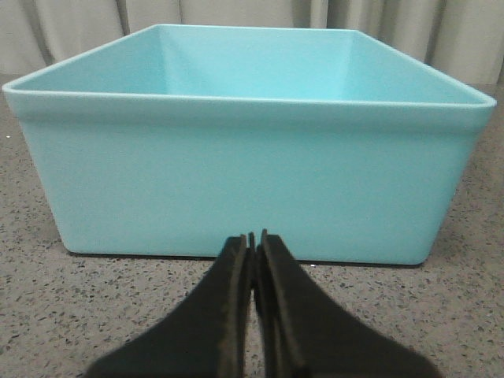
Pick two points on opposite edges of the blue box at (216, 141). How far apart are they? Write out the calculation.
Real size ~ 22.3 cm
Edges: (23, 135), (471, 150)
Apparent size = sqrt((471 - 23)**2 + (150 - 135)**2) = 448 px
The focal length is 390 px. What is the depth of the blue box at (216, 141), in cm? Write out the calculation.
Depth = focal length * real size / apparent size = 390 * 22.3 / 448 = 19.4 cm
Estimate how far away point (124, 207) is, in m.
0.214
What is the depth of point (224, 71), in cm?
48.1
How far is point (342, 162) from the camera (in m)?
0.196
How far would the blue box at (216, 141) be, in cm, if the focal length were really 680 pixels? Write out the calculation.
Depth = focal length * real size / apparent size = 680 * 22.3 / 448 = 33.8 cm
